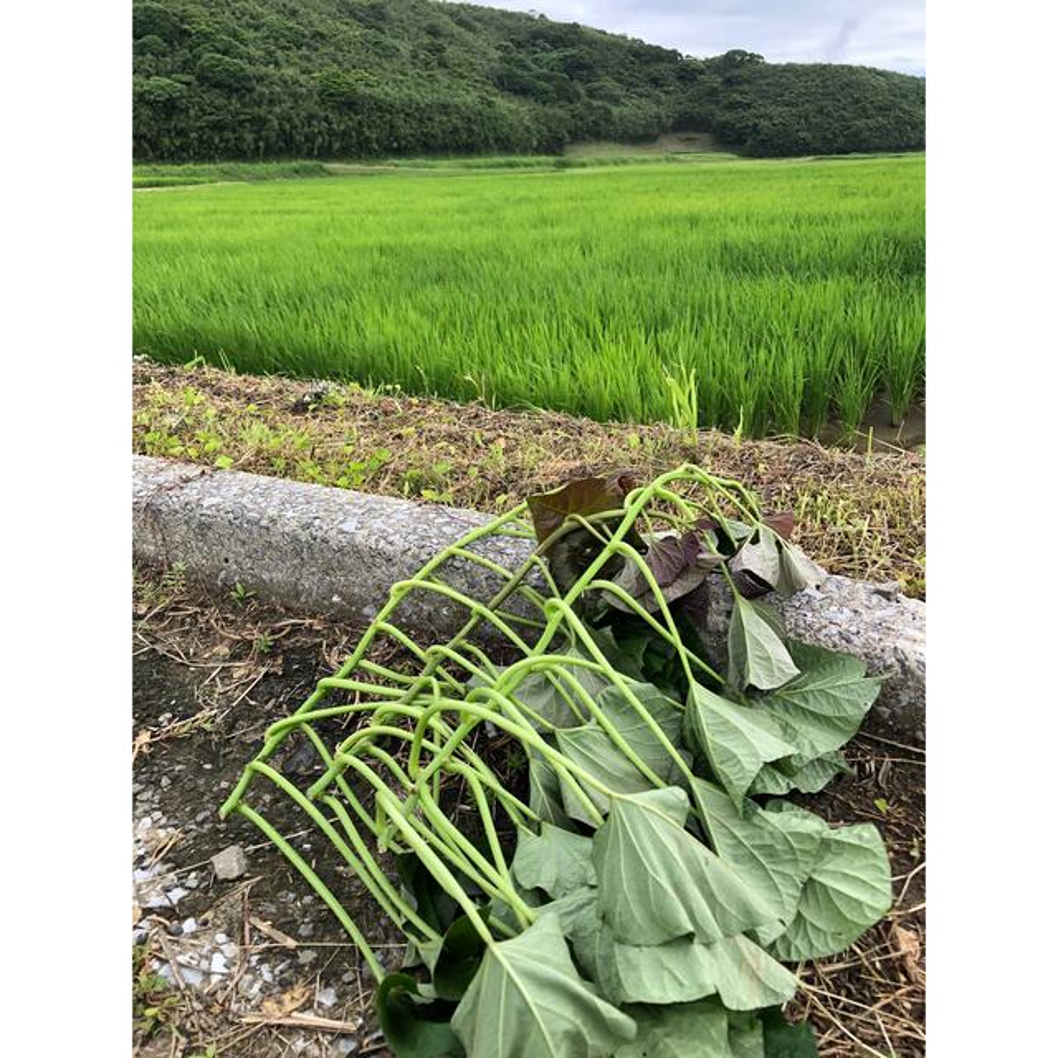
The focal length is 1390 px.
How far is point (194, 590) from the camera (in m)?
1.526
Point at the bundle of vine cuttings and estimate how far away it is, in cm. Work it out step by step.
Position in the image: (589, 784)
Edge pixels: (475, 1057), (723, 481)
Size in the image = √((723 - 475)² + (1057 - 481)²) = 627 px
Actual size ≈ 48.7 cm
Depth = focal length · actual size / size in the image = 1390 · 48.7 / 627 = 108.0 cm
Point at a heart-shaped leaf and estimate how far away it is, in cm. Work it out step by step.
Position in the image: (673, 966)
Edge pixels: (571, 943), (792, 991)
Size in the image = √((792 - 571)² + (991 - 943)²) = 226 px
Actual size ≈ 15.6 cm
Depth = focal length · actual size / size in the image = 1390 · 15.6 / 226 = 95.9 cm
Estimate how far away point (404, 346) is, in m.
2.062
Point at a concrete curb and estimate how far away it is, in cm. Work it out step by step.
Position in the image: (404, 536)
Edge pixels: (133, 509), (919, 655)
Size in the image = √((919 - 133)² + (655 - 509)²) = 799 px
Actual size ≈ 82.8 cm
Depth = focal length · actual size / size in the image = 1390 · 82.8 / 799 = 144.0 cm
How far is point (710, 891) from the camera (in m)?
0.971
